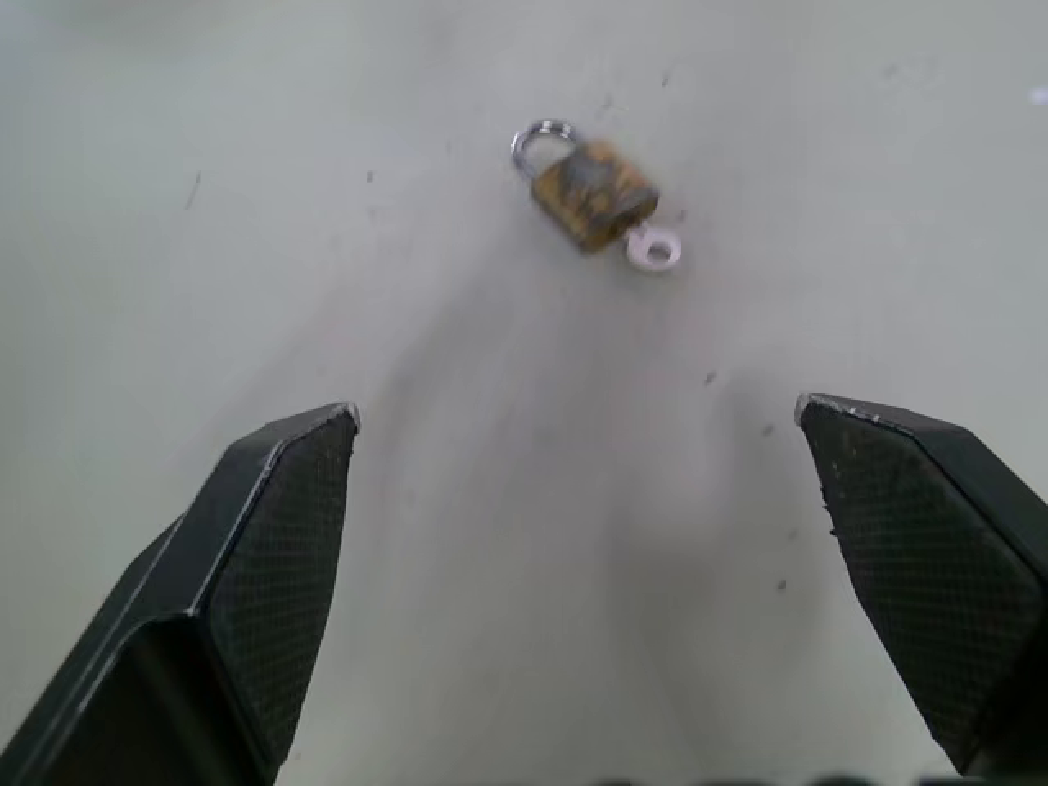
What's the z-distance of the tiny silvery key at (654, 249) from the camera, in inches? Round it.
6 inches
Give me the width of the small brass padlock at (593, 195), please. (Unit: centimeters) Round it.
2 centimeters
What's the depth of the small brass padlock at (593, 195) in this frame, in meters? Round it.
0.15 meters
